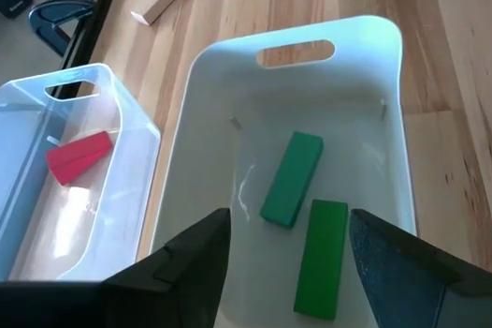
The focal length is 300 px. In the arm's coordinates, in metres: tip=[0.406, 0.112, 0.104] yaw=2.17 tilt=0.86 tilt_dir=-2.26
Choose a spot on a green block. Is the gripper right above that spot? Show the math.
Green block: pixel (316, 295)
Where the gripper would land: (332, 268)
Gap right in the picture ≈ -0.012 m
Gap up in the picture ≈ -0.016 m
Picture right, in the arm's axes = (cos(yaw), sin(yaw)) = (cos(2.17), sin(2.17)) = (-0.564, 0.826)
Picture up, in the arm's axes = (-sin(yaw), cos(yaw)) = (-0.826, -0.564)
Move = gap right × picture right + gap up × picture up = -0.012 × (-0.564, 0.826) + (-0.016) × (-0.826, -0.564) = (0.020, -0.001) m
Target = tip + move = (0.406, 0.112) + (0.020, -0.001) = (0.426, 0.111) m
Length of the move = √(0.020² + (-0.001)²) = 0.02002 m
Lined up (within 0.02 m)? 0.02002 ≥ 0.02, so no
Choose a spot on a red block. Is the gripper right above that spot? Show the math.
Red block: pixel (73, 157)
Where the gripper would land: (332, 268)
Gap right in the picture ≈ -0.247 m
Gap up in the picture ≈ 0.118 m
Picture right, in the arm's axes = (cos(yaw), sin(yaw)) = (cos(2.17), sin(2.17)) = (-0.564, 0.826)
Picture up, in the arm's axes = (-sin(yaw), cos(yaw)) = (-0.826, -0.564)
Move = gap right × picture right + gap up × picture up = -0.247 × (-0.564, 0.826) + 0.118 × (-0.826, -0.564) = (0.042, -0.271) m
Target = tip + move = (0.406, 0.112) + (0.042, -0.271) = (0.448, -0.159) m
Length of the move = √(0.042² + (-0.271)²) = 0.274 m
Lined up (within 0.02 m)? 0.274 ≥ 0.02, so no
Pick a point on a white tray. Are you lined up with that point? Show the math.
White tray: pixel (328, 98)
Where the gripper would land: (332, 268)
Gap right in the picture ≈ 0.010 m
Gap up in the picture ≈ 0.137 m
Picture right, in the arm's axes = (cos(yaw), sin(yaw)) = (cos(2.17), sin(2.17)) = (-0.564, 0.826)
Picture up, in the arm's axes = (-sin(yaw), cos(yaw)) = (-0.826, -0.564)
Move = gap right × picture right + gap up × picture up = 0.010 × (-0.564, 0.826) + 0.137 × (-0.826, -0.564) = (-0.119, -0.069) m
Target = tip + move = (0.406, 0.112) + (-0.119, -0.069) = (0.287, 0.043) m
Length of the move = √((-0.119)² + (-0.069)²) = 0.138 m
Lined up (within 0.02 m)? 0.138 ≥ 0.02, so no
